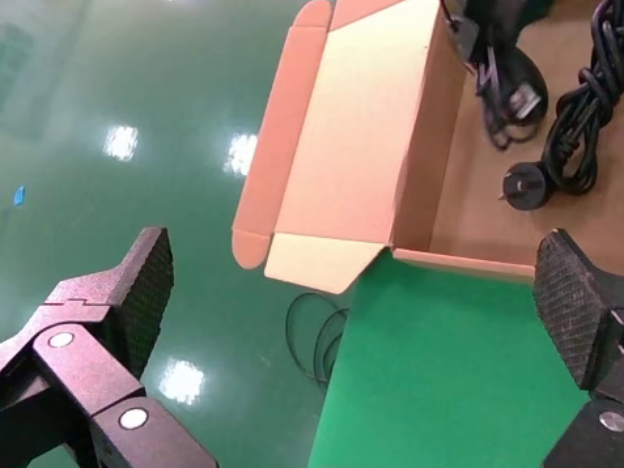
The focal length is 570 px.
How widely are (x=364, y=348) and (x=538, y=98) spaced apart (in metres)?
0.244

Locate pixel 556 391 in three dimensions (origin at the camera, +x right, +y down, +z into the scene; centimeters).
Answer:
(17.0, 11.0, 39.5)

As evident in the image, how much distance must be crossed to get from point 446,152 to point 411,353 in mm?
171

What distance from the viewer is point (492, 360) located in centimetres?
42.5

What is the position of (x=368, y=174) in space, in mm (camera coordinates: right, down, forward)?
(51, -54, 515)

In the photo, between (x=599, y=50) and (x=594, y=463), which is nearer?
(x=594, y=463)

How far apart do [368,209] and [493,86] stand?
149 millimetres

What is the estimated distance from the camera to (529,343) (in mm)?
412

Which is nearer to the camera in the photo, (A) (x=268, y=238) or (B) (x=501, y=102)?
(B) (x=501, y=102)

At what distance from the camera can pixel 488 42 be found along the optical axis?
1.321ft

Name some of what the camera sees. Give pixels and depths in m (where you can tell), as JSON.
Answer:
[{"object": "open cardboard box", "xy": [417, 158], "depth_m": 0.463}, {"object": "knotted power cord", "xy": [601, 67]}]

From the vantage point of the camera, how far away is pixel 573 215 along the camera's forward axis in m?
0.412

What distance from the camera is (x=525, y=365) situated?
41.1 cm

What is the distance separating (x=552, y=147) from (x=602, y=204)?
0.055 meters

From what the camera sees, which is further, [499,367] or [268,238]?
[268,238]

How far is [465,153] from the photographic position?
0.476 metres

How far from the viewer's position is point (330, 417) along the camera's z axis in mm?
492

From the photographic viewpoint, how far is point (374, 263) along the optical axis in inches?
19.79
